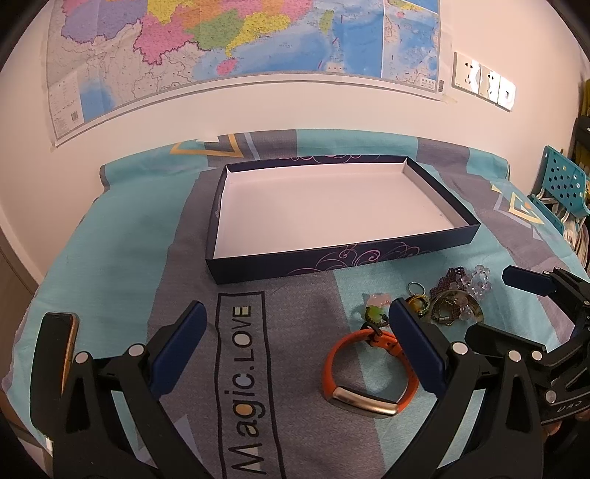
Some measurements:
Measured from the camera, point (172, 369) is 7 cm away.
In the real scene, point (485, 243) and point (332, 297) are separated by 23 cm, point to point.
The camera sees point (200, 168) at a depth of 39 cm.
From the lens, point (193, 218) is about 26 cm away.
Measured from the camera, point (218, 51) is 27 cm away.
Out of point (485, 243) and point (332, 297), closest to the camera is point (332, 297).
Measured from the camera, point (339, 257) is 20 cm away.
